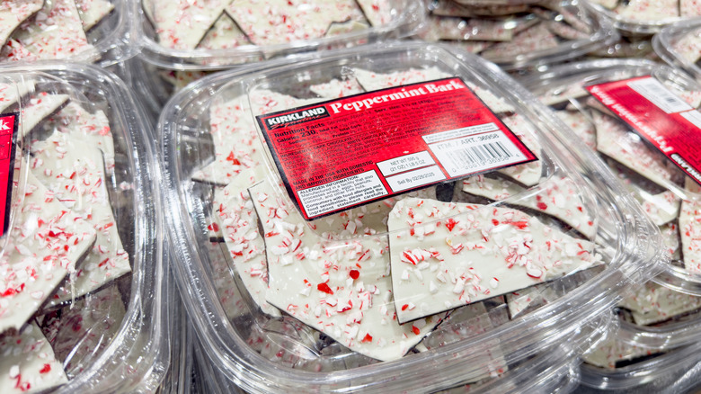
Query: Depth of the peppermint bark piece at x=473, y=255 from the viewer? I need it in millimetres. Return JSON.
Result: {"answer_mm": 210}
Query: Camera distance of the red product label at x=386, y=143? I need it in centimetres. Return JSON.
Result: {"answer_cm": 23.1}
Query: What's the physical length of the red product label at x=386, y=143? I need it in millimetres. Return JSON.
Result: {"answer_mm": 103}
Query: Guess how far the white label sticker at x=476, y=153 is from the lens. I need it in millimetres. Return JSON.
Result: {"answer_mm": 233}
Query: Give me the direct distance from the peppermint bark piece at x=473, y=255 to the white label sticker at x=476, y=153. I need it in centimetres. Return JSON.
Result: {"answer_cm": 4.9}
